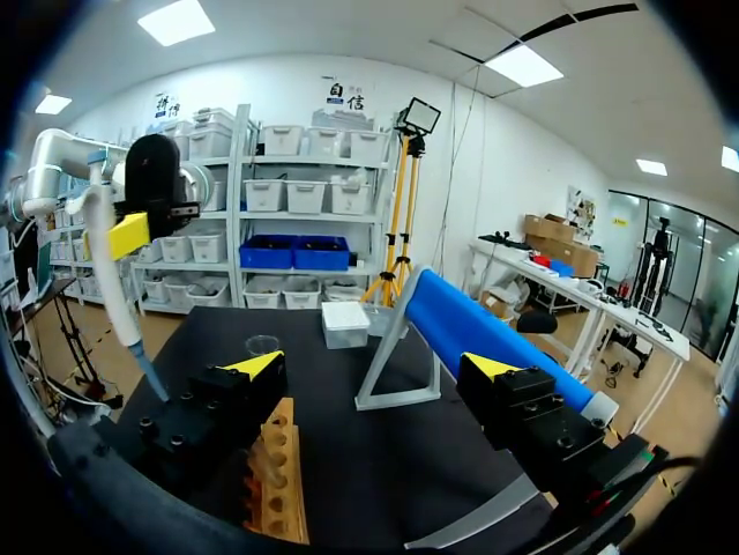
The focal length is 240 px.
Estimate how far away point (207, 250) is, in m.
1.612
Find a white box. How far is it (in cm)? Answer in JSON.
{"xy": [344, 325], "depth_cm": 55.5}
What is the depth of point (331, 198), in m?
1.694
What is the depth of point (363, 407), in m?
0.384
